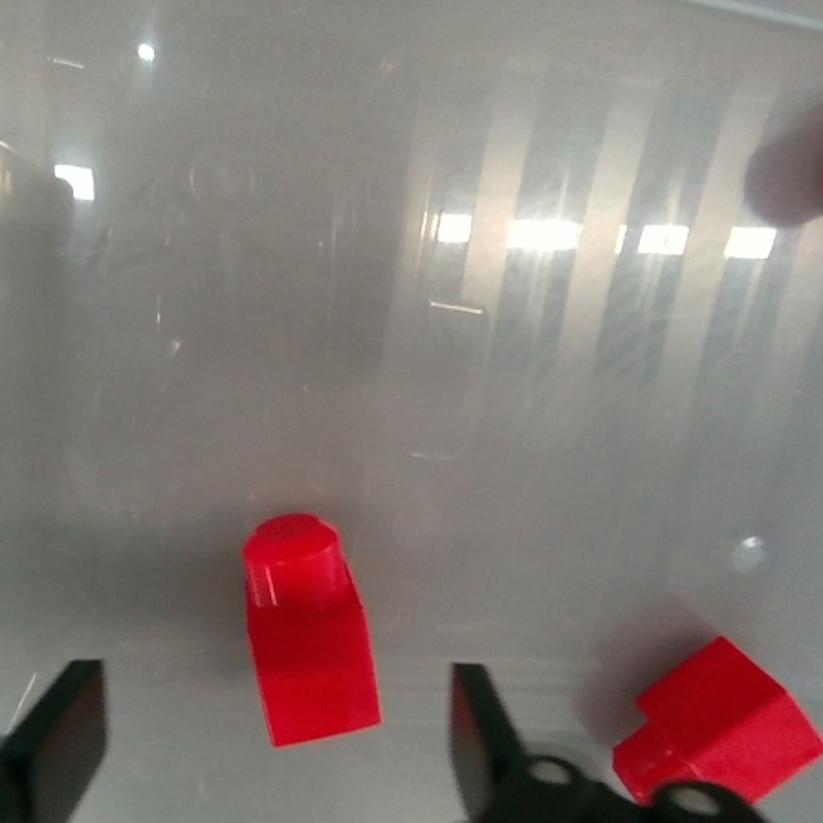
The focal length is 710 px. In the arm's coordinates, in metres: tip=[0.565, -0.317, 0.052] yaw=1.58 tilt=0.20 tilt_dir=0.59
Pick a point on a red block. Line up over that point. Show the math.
Red block: at (308, 633)
Spot straight below the gripper: (272, 672)
Offset right in the picture ≈ 0.010 m
Offset up in the picture ≈ 0.009 m
Picture right, in the arm's axes = (cos(yaw), sin(yaw)) = (cos(1.58), sin(1.58)) = (-0.009, 1.000)
Picture up, in the arm's axes = (-sin(yaw), cos(yaw)) = (-1.000, -0.009)
Move = offset right * picture right + offset up * picture up = 0.010 * (-0.009, 1.000) + 0.009 * (-1.000, -0.009) = (-0.009, 0.010) m
Target = tip + move = (0.565, -0.317) + (-0.009, 0.010) = (0.556, -0.307) m
Distance to move = sqrt((-0.009)^2 + 0.010^2) = 0.013 m
Lined up before moving (within 0.02 m)? 0.013 < 0.02, so yes
